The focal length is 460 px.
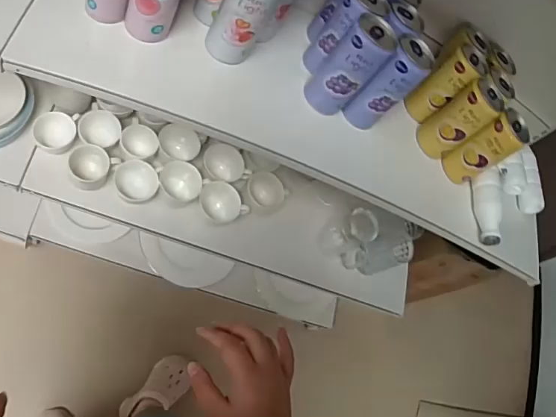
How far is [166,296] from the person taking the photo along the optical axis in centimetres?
121.3

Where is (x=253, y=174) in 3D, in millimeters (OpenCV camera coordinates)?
(-49, -68, 933)

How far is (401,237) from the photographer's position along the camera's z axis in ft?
3.143

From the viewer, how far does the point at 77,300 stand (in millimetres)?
1130

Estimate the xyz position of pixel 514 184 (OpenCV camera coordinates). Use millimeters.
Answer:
(430, -45, 742)

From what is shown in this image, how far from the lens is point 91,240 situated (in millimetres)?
1104

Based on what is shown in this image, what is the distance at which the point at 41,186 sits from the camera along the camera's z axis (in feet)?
2.569

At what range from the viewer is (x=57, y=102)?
811 mm

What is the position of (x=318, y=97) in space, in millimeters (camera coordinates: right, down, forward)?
(58, -143, 591)

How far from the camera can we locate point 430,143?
2.159ft

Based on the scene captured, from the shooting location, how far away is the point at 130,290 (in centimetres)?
118.3

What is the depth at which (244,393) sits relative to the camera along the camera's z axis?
0.374 m
